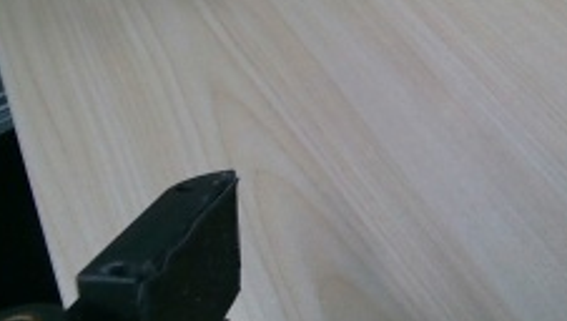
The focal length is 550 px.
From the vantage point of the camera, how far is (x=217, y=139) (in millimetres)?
191

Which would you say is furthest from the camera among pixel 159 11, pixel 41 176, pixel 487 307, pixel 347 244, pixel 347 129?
pixel 159 11

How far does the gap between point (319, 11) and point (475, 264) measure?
4.65 inches

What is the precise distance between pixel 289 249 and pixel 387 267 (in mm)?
29

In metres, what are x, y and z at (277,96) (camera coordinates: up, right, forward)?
(0.022, -0.001, 0.195)

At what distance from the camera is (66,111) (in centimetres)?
21.7

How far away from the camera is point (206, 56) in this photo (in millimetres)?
215

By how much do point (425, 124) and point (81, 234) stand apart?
11.5cm

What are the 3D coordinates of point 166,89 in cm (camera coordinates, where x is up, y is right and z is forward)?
(2.6, -4.2, 21.1)

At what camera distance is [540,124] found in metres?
0.161

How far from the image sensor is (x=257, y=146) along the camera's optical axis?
0.185 meters

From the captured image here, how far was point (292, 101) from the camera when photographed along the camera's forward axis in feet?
0.630

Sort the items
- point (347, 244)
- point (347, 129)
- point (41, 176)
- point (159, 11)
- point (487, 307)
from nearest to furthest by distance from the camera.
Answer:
1. point (487, 307)
2. point (347, 244)
3. point (347, 129)
4. point (41, 176)
5. point (159, 11)

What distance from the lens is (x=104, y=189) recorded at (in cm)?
19.1

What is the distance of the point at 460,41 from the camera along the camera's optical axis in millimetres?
188

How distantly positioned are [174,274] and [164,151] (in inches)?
4.87

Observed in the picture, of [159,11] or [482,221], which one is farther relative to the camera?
[159,11]

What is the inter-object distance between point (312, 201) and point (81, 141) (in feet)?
0.296

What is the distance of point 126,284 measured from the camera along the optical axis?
0.067 m

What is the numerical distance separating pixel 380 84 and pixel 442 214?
55mm

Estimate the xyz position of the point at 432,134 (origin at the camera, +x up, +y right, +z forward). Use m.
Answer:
(0.008, 0.048, 0.170)
